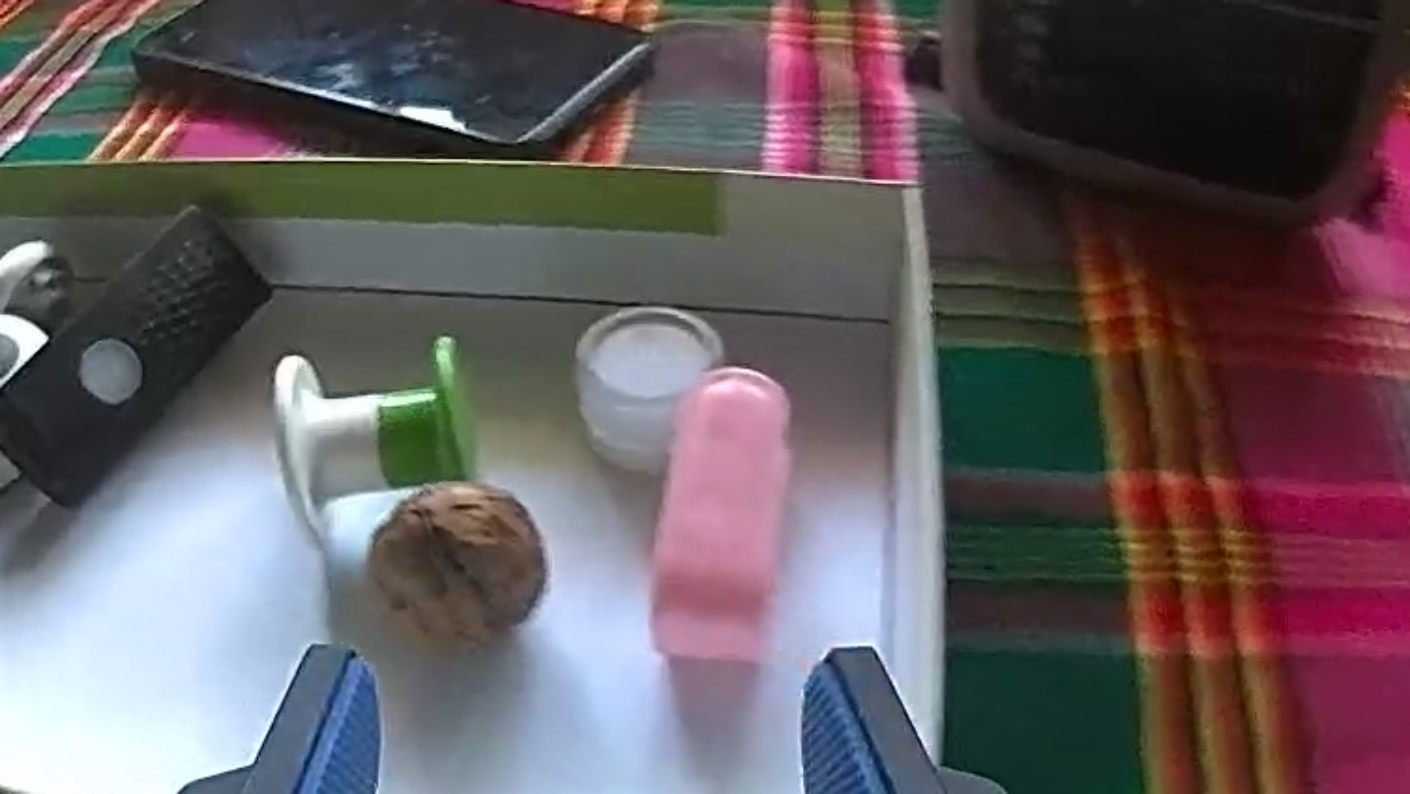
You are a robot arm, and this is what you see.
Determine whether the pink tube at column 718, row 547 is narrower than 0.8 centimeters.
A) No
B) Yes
A)

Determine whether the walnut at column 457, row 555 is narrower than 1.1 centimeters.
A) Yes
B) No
B)

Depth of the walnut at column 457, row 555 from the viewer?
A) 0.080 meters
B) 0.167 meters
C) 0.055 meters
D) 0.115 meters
B)

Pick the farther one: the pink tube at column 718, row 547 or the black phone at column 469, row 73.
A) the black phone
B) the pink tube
A)

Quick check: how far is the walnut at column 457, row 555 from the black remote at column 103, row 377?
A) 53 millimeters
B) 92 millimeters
B)

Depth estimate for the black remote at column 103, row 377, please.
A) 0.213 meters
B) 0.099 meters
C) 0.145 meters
A)

